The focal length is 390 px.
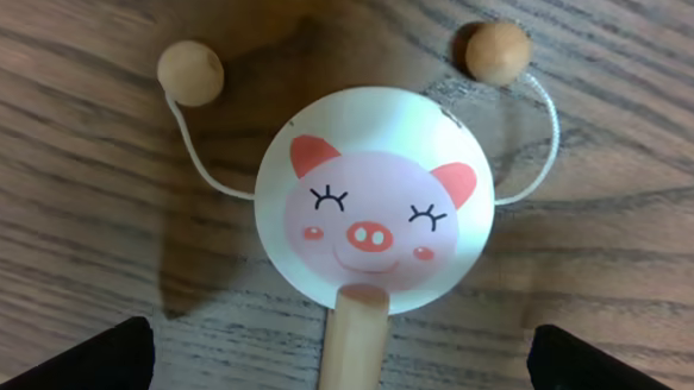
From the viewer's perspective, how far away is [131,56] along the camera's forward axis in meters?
0.085

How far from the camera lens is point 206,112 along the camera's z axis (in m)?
0.089

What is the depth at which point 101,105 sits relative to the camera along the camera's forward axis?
8.9 cm

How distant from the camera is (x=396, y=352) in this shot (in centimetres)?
11.0

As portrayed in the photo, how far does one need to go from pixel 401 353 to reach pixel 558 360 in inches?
1.66

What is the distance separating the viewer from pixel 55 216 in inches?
3.89

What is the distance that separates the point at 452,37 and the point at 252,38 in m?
0.043

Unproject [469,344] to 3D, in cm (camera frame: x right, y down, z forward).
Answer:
(3.5, 4.2, 10.9)

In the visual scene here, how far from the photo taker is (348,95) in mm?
78

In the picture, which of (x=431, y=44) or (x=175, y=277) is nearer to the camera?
(x=431, y=44)

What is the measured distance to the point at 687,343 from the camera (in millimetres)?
106

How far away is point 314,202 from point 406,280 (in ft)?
0.089

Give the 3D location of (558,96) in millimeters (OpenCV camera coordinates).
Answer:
(47, -22, 86)

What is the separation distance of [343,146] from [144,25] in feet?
0.167

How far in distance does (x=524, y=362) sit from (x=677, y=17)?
9.2 cm

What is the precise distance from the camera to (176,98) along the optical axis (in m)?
0.081

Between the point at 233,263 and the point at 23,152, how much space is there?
5.8 cm

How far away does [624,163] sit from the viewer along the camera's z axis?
0.090 m

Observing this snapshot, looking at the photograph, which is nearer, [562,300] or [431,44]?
[431,44]

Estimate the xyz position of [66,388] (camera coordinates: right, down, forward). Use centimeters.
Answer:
(-4.8, 3.3, 6.5)
